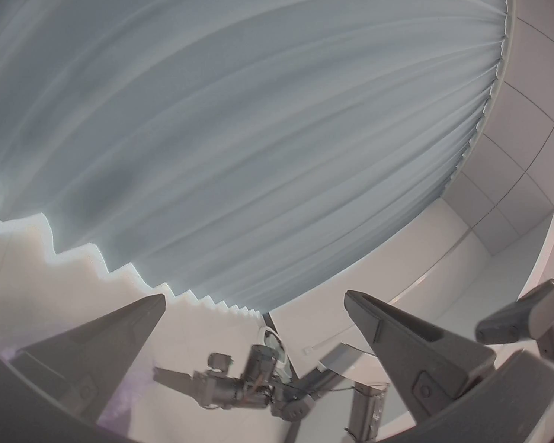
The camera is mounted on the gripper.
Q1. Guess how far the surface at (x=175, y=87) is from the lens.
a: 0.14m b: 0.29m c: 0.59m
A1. b: 0.29m

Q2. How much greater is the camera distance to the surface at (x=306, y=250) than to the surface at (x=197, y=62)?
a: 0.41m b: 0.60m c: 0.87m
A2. c: 0.87m

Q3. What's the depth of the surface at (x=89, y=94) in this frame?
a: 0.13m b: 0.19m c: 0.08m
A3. b: 0.19m

